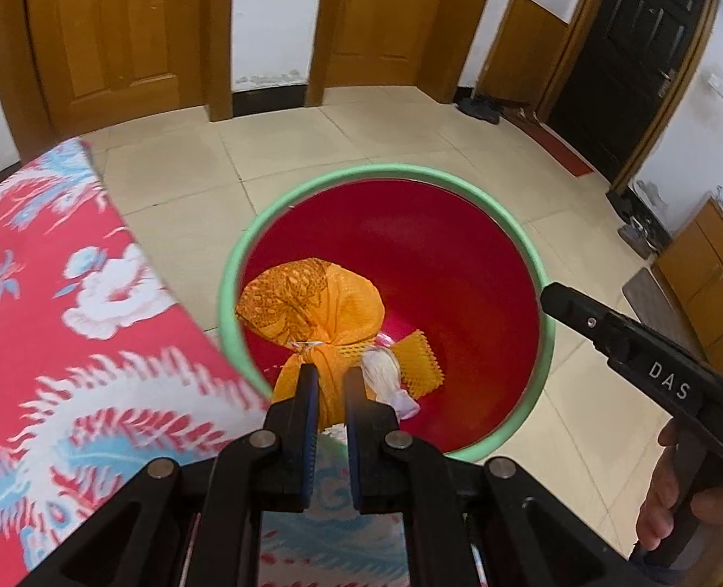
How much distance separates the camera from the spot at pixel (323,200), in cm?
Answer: about 27.2 cm
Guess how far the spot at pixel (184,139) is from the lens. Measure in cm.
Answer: about 109.9 cm
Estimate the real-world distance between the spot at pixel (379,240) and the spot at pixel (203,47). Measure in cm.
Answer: about 134.5 cm
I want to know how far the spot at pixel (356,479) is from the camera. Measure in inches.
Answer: about 2.8 in
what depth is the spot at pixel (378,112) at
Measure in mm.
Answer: about 1490 mm
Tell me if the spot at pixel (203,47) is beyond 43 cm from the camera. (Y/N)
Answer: Y
